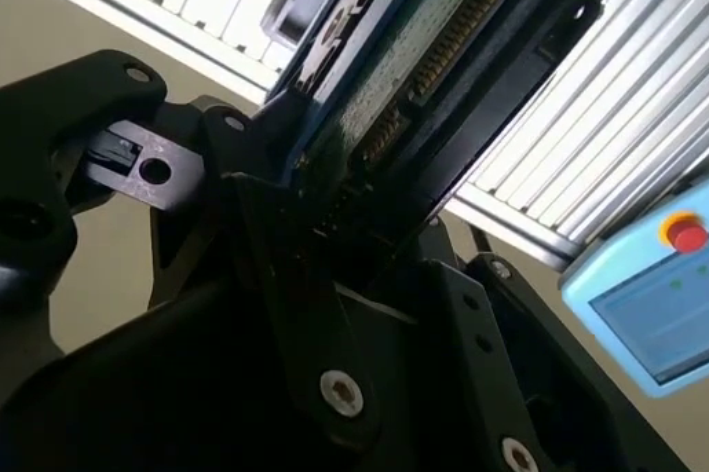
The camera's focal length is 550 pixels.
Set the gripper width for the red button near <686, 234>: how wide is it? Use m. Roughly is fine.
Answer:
approx. 0.03 m
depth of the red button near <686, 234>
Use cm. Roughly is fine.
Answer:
approx. 48 cm
